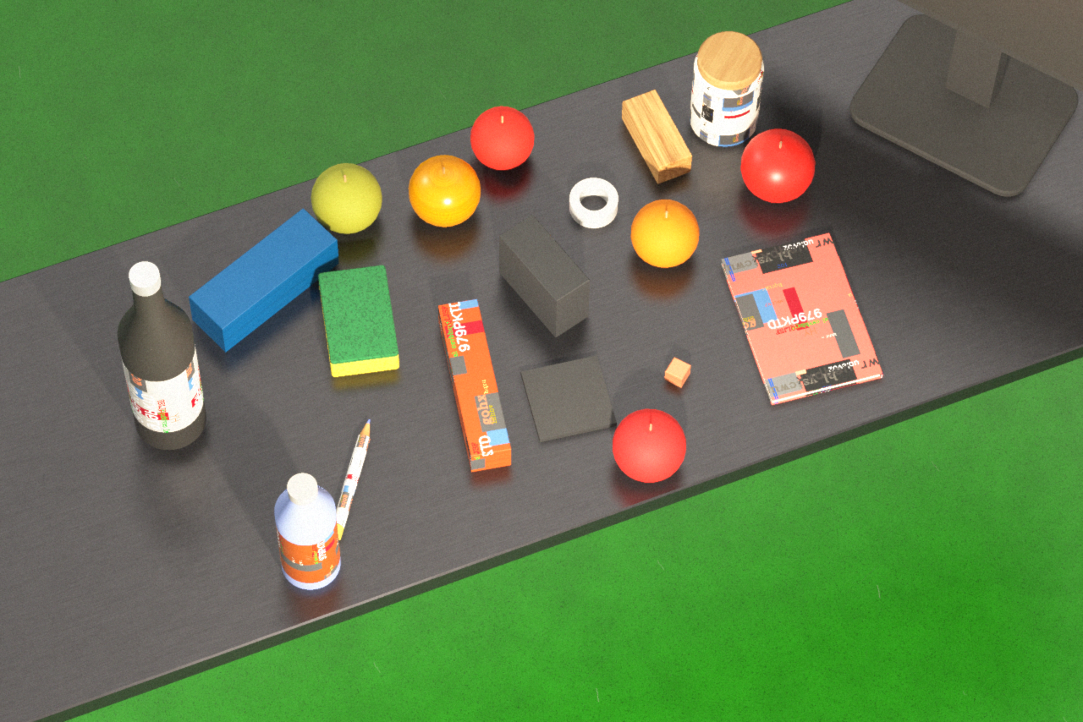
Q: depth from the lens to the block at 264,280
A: 12 ft
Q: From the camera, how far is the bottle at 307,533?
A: 11 ft
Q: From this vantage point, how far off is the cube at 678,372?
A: 12 ft
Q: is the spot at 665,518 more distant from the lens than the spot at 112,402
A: yes
